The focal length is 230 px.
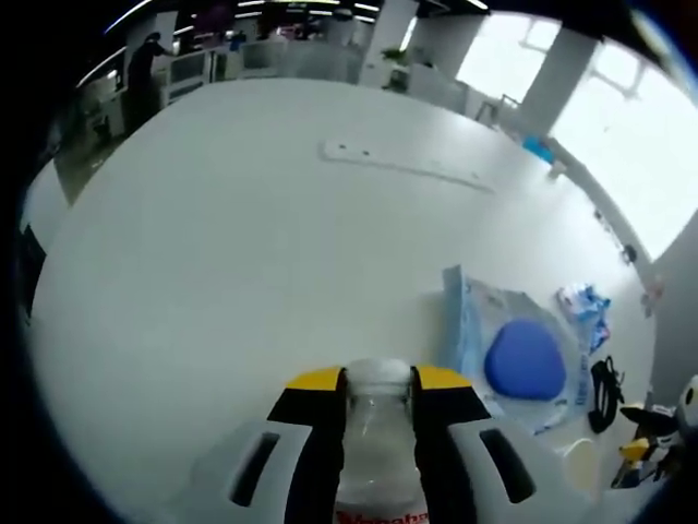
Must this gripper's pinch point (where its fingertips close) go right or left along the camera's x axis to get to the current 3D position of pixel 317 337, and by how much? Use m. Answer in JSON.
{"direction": "left", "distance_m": 0.031}

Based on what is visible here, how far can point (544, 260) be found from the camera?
0.902 ft

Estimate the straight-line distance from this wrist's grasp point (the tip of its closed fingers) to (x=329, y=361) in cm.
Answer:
2.5

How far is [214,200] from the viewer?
17.8 cm

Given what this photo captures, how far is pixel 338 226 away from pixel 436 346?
127mm

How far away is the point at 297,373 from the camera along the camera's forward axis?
0.400ft

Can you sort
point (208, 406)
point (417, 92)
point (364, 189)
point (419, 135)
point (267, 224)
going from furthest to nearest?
point (417, 92)
point (419, 135)
point (364, 189)
point (267, 224)
point (208, 406)

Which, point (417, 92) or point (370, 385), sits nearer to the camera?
point (370, 385)

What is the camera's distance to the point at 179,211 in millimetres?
160

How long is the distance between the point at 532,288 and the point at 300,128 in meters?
0.394

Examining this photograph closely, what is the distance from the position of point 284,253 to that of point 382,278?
7.8 centimetres

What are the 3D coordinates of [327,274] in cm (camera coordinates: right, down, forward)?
(-3.2, 0.4, 16.8)

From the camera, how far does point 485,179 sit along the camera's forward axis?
36.6 centimetres

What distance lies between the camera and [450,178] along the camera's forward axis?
319 mm

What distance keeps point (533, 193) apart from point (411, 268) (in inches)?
18.51

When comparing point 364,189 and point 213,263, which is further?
point 364,189

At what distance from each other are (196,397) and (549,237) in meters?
0.504

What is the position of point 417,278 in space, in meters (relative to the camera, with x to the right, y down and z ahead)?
(0.037, 0.008, 0.187)

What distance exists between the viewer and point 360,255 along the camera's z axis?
0.186m

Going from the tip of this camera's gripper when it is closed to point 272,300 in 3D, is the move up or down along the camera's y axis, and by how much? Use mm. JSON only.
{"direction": "up", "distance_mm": 29}

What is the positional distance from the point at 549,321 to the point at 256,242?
286 millimetres

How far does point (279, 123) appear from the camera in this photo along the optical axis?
29.9cm

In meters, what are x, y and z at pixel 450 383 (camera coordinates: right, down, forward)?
(0.034, 0.049, 0.087)

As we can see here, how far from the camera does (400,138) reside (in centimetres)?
36.3

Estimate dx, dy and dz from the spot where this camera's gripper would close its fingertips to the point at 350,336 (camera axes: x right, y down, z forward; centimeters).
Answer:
(-1.1, -0.7, 2.1)

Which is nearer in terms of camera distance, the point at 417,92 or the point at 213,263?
the point at 213,263

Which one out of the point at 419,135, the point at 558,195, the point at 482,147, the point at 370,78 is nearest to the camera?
the point at 419,135
